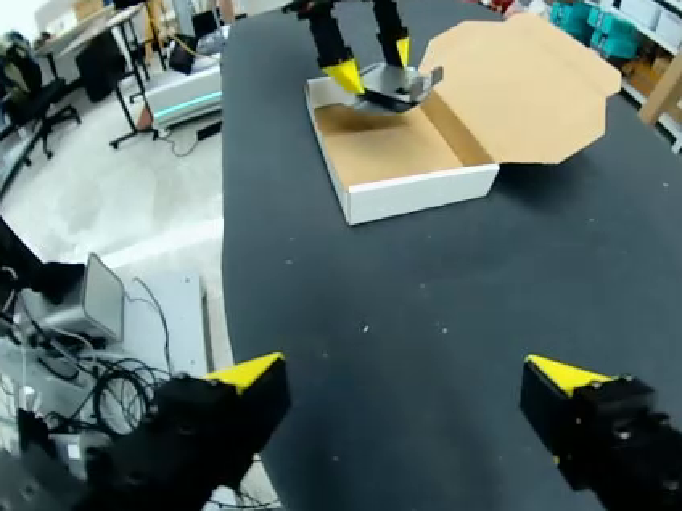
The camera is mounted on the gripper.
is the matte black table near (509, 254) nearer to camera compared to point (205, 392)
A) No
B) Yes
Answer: A) No
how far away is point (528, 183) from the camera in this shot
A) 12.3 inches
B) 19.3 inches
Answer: A) 12.3 inches
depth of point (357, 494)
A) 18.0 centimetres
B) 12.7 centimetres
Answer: A) 18.0 centimetres
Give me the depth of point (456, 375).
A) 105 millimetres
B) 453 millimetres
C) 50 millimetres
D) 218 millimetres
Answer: D) 218 millimetres
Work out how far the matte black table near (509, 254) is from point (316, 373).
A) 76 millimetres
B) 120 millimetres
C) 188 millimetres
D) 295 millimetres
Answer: C) 188 millimetres
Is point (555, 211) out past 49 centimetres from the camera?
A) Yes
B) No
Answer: B) No
